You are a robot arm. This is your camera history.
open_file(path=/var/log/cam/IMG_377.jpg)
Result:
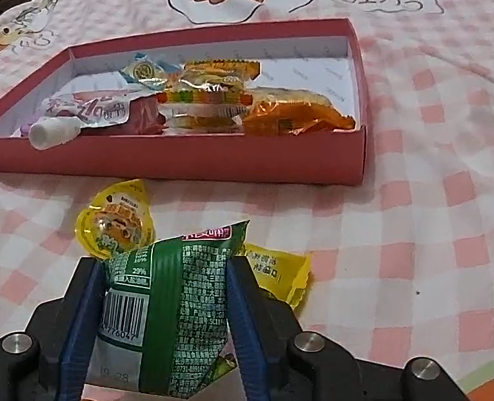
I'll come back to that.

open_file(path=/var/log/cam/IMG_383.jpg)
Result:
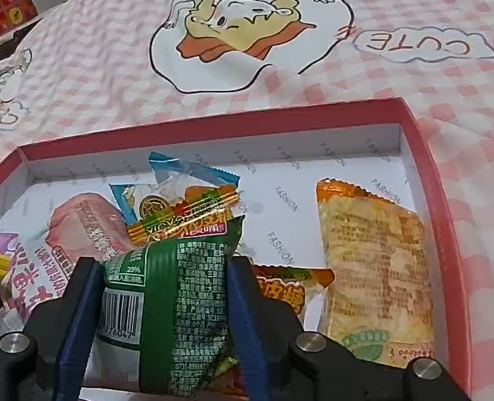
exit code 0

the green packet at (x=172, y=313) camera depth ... 10.9cm
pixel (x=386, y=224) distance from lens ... 15.3cm
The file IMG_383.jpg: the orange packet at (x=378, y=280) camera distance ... 13.3cm
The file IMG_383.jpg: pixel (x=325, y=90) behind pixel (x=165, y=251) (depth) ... 17.5cm
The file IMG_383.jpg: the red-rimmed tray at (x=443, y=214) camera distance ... 14.0cm
